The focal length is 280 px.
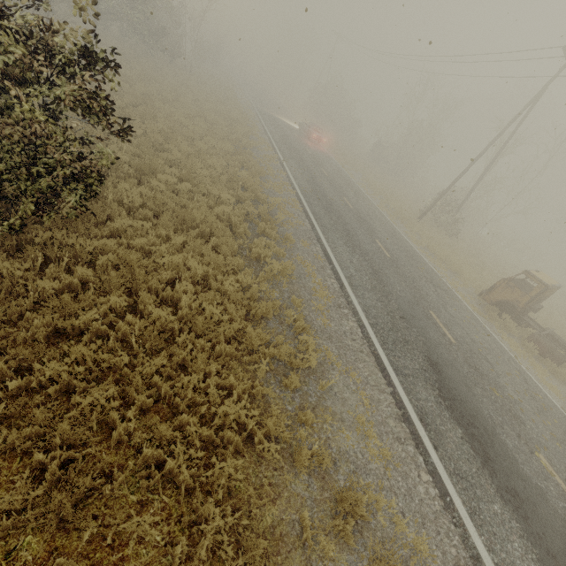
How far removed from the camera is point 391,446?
590 centimetres

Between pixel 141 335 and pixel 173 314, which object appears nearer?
pixel 141 335

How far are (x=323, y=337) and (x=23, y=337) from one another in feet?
20.1

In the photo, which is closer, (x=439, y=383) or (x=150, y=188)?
(x=439, y=383)

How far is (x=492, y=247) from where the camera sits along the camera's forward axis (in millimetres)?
27812

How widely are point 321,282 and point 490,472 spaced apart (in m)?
6.19

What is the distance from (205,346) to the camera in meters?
5.80

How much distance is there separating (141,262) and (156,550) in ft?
17.3

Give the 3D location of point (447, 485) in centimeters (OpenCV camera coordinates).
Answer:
(323, 398, 557)

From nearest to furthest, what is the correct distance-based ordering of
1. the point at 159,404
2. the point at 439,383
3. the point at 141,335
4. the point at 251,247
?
1. the point at 159,404
2. the point at 141,335
3. the point at 439,383
4. the point at 251,247

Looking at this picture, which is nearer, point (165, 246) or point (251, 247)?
point (165, 246)

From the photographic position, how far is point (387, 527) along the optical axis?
4.68 m

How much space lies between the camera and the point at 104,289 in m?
6.08

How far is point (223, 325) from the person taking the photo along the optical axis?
6.30 metres

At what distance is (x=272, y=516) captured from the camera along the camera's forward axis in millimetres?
4219

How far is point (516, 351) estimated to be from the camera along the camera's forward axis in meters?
12.0

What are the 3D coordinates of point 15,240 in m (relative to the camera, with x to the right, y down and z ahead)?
(-5.52, -0.87, 5.84)

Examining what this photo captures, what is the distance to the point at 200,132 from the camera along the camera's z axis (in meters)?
15.7

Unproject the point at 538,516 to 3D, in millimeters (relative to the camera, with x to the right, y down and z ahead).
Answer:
(5219, 4767, 5789)

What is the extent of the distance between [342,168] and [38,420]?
26983mm

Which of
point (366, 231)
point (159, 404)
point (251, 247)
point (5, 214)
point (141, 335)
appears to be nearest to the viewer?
point (159, 404)
